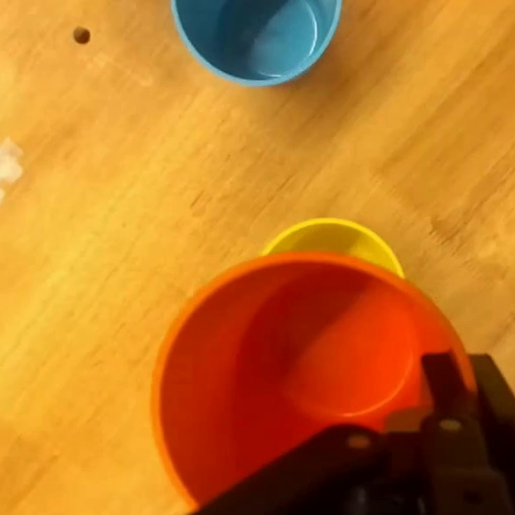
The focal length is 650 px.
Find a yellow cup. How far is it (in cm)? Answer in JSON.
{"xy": [321, 234], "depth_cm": 37.6}
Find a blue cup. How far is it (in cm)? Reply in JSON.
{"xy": [258, 41], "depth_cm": 37.4}
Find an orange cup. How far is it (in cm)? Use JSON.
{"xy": [297, 343], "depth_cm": 22.5}
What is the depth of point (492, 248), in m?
0.40
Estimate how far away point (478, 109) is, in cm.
38.2
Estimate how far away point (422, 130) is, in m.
0.39
